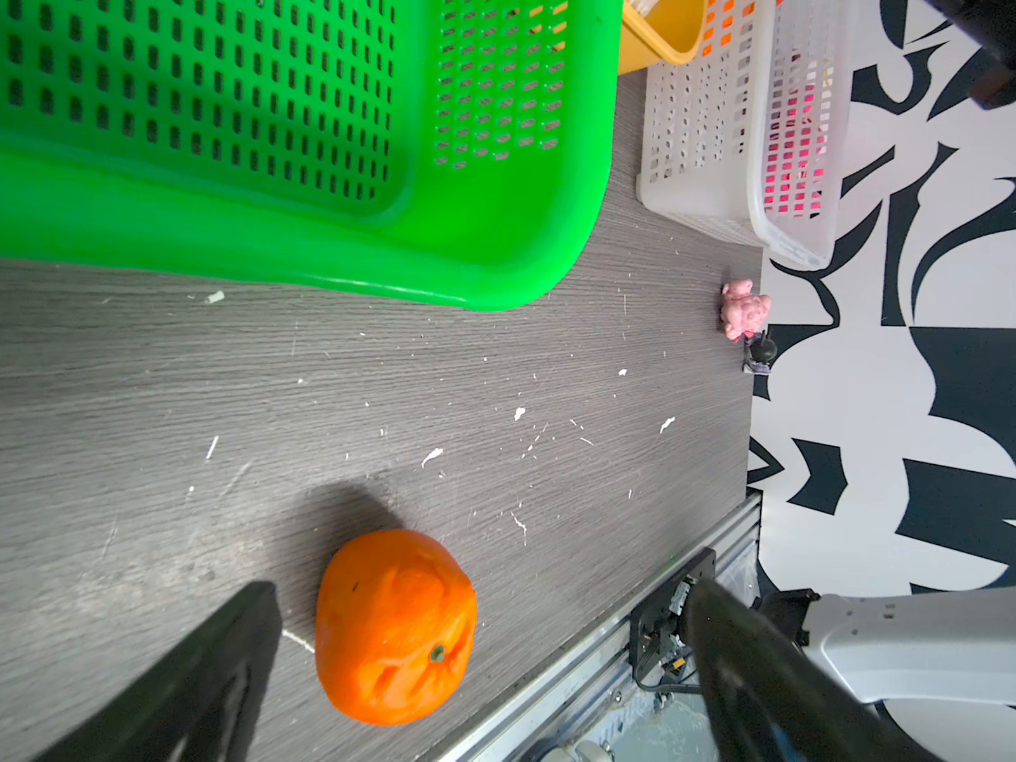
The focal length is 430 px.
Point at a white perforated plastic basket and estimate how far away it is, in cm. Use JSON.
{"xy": [743, 112], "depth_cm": 27.7}
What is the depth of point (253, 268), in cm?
9.0
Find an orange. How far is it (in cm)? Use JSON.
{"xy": [395, 596], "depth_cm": 17.6}
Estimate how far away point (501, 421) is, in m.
0.28
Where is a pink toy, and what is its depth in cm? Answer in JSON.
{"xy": [747, 308], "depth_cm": 50.1}
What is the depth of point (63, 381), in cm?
14.3
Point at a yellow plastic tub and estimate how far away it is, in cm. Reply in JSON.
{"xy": [658, 38], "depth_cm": 25.6}
